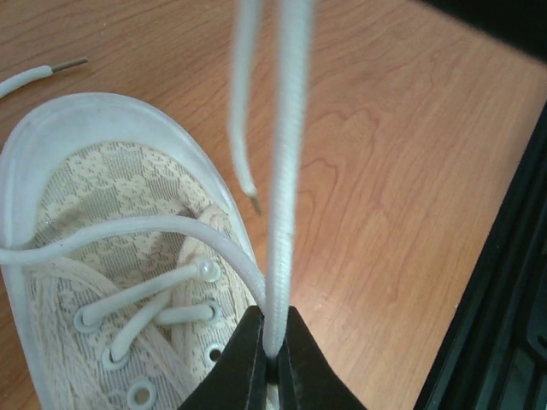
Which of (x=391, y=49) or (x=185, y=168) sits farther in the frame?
(x=391, y=49)

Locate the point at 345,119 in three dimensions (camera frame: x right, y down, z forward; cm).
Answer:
(5.5, -6.4, 24.3)

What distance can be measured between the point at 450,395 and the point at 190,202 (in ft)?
0.69

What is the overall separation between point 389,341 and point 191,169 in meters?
0.16

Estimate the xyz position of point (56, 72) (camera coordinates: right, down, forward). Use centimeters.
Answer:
(-11.4, -7.2, 17.6)

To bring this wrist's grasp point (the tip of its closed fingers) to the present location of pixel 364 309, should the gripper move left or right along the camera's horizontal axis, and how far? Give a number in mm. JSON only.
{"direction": "right", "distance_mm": 58}

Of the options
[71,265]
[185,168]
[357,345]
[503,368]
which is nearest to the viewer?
[71,265]

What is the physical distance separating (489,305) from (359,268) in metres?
0.12

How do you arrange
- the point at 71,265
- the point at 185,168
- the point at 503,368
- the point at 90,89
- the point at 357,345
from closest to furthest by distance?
the point at 71,265 < the point at 185,168 < the point at 90,89 < the point at 357,345 < the point at 503,368

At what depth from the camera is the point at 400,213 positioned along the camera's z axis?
239 millimetres

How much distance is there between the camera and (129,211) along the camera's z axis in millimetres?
137

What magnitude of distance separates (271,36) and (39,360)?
0.23 m

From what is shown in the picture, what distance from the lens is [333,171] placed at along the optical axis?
0.23m

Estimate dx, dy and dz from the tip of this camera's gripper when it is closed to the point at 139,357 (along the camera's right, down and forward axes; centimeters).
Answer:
(-4.3, 1.5, 1.2)

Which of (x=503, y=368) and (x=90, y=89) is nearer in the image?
(x=90, y=89)

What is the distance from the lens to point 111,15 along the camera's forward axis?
19.5 cm

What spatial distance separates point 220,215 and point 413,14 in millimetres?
291

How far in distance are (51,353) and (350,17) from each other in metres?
0.30

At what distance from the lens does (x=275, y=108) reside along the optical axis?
8.60 inches

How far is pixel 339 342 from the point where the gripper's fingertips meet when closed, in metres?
0.12

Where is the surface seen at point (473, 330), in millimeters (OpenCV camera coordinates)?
(146, 89, 238)

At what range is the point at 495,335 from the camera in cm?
24.2

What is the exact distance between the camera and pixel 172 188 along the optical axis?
137 mm

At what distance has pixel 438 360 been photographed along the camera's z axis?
0.22 meters

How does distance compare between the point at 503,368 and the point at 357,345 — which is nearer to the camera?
the point at 357,345

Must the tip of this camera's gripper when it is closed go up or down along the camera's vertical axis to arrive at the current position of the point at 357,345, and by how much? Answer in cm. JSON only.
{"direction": "down", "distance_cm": 4.9}

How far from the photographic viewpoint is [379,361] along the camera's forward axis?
0.20m
